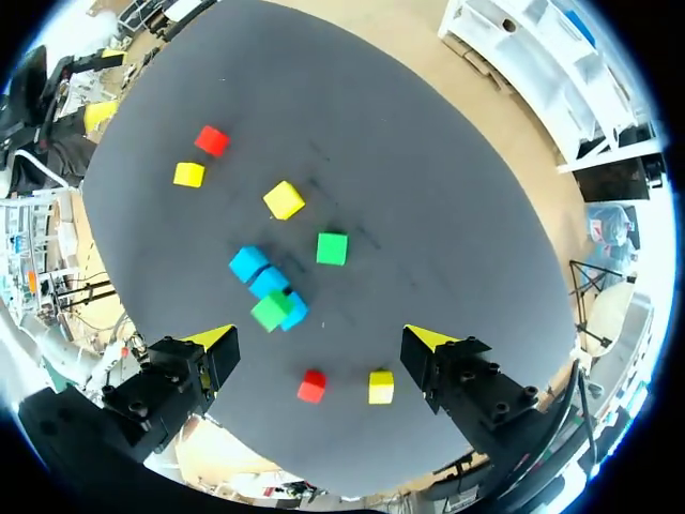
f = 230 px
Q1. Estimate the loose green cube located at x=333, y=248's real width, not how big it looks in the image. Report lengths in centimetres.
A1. 3 cm.

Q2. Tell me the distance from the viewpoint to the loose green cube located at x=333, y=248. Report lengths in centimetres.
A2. 24 cm.

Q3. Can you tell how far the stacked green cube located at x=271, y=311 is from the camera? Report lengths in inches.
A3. 9 in.

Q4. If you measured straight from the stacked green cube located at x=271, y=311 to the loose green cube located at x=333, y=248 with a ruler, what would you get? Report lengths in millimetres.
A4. 91 mm.

